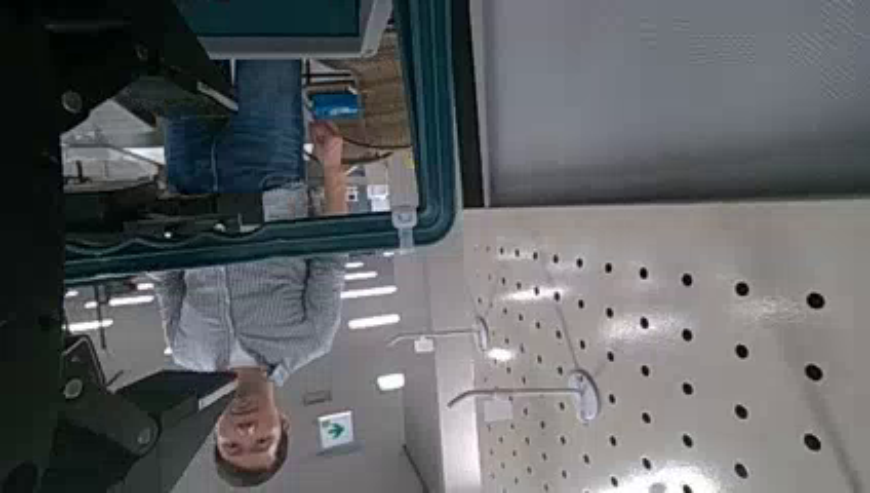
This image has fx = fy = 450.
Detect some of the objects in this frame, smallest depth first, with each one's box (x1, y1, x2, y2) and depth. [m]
white perforated metal panel: [464, 201, 870, 493], 0.209 m
white metal pegboard hook: [447, 370, 601, 425], 0.315 m
white metal pegboard hook: [388, 316, 490, 353], 0.481 m
blue box: [308, 92, 361, 119], 1.969 m
green exit sign: [318, 411, 355, 450], 3.119 m

